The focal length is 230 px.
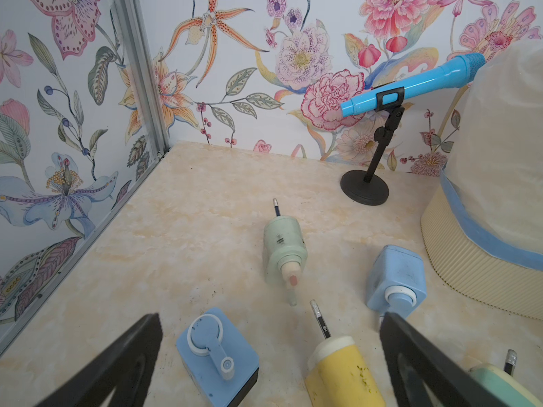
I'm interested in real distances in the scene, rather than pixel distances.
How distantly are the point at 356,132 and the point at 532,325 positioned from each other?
44.6cm

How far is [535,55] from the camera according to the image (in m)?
0.248

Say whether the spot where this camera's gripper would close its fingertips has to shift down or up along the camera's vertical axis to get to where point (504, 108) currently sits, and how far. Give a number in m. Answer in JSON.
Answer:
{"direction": "up", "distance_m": 0.152}

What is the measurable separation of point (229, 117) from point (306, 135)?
0.203 metres

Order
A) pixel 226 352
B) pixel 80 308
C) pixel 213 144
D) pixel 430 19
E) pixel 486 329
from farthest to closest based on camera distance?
1. pixel 213 144
2. pixel 430 19
3. pixel 486 329
4. pixel 80 308
5. pixel 226 352

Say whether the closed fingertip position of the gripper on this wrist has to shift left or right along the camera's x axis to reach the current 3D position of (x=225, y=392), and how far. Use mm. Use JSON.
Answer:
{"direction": "left", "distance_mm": 41}

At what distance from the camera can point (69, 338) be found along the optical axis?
0.930 ft

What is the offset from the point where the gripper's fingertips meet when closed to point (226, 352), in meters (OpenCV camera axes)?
(-0.044, 0.090, 0.133)

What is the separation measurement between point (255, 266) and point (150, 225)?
207 mm

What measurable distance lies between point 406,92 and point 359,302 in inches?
13.49

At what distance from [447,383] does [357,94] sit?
551 millimetres

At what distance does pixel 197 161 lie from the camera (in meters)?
0.572

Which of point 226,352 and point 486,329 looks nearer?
point 226,352

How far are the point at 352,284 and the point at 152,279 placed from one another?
1.018ft

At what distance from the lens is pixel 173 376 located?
26.6 centimetres

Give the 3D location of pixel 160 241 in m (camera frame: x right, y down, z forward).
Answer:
(-0.192, 0.060, 0.396)

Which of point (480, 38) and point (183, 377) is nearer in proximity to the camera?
point (183, 377)

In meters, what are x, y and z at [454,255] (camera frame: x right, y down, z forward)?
(0.288, 0.076, 0.359)

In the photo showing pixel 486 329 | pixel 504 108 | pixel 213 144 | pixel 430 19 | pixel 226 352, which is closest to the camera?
pixel 226 352

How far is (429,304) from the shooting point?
35.6cm

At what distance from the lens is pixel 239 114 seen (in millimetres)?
572

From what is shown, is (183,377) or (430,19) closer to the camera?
(183,377)

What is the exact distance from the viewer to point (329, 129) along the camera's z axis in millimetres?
572

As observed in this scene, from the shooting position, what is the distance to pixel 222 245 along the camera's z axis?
1.317 ft

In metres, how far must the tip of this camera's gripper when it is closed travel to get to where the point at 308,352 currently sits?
0.244

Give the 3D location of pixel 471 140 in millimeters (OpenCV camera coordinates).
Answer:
(279, -82, 315)

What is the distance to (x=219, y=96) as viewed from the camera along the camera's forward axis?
55.0 cm
